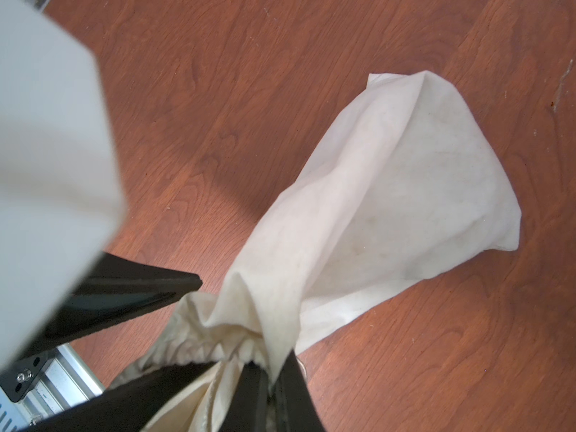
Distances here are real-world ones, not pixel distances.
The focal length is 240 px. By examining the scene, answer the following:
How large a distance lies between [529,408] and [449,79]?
0.979 ft

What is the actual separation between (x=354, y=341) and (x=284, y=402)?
20.5 cm

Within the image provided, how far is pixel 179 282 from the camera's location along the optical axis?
0.118m

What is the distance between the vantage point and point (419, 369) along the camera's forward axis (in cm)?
24.0

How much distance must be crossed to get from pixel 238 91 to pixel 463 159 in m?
0.235

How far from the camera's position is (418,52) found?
10.74 inches

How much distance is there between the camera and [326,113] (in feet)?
0.897

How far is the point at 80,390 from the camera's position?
0.264 m

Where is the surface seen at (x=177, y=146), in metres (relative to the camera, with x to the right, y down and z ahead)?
(-0.135, -0.078, 0.284)

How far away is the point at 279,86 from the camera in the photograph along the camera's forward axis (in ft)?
0.923

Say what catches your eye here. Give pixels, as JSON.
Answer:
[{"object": "soil bag", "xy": [406, 186]}]

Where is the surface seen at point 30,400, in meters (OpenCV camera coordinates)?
(-0.301, 0.201, 0.266)

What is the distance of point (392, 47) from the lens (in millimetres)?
276

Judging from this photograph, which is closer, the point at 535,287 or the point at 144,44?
the point at 535,287

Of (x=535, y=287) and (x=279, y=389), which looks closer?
(x=279, y=389)

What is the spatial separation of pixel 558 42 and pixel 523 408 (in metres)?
0.330

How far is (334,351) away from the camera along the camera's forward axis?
24.7 cm

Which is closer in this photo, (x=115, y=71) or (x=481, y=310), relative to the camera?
(x=481, y=310)
